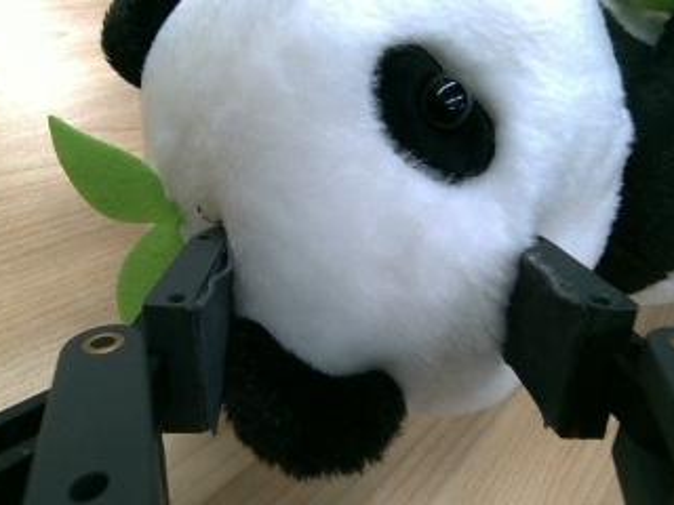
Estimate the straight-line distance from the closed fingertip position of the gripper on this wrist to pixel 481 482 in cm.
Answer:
8.5

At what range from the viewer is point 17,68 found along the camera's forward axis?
178 millimetres

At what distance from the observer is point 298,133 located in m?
0.074

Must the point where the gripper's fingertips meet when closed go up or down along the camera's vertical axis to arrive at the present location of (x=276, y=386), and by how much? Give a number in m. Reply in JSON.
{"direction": "down", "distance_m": 0.022}

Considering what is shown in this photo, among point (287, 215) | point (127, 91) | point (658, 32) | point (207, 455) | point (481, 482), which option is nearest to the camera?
point (287, 215)

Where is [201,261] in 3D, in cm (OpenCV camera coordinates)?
(-2.4, 0.2, 8.0)

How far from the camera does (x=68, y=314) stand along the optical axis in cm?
13.0

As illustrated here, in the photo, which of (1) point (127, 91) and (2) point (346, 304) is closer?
(2) point (346, 304)

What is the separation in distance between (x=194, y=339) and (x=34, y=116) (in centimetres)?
15.0

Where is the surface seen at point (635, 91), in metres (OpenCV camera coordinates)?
(0.061, -0.033, 0.096)

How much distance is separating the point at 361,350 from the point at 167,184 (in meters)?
0.057

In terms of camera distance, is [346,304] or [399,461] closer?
[346,304]

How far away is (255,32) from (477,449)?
0.447 ft

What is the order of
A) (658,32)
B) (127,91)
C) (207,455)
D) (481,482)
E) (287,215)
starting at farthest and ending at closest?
(127,91)
(481,482)
(207,455)
(658,32)
(287,215)

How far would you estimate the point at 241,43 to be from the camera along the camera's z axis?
7.7cm

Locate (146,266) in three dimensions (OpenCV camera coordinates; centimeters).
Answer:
(-4.7, 0.3, 11.1)

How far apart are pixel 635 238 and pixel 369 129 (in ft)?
0.210

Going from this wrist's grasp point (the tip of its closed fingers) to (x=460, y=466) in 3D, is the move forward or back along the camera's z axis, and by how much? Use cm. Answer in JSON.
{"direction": "forward", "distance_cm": 3.1}

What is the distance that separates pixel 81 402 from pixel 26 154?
13.9 cm

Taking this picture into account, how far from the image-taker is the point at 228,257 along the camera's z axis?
0.087 meters

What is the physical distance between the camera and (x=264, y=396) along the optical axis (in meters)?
0.080

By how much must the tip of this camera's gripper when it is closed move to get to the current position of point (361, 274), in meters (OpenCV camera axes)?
(-0.001, 0.002, -0.035)

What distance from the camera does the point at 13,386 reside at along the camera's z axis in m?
0.115

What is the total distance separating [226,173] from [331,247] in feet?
0.081

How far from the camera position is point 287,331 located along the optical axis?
0.084 metres

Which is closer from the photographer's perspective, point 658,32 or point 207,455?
point 658,32

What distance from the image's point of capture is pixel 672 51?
9.6cm
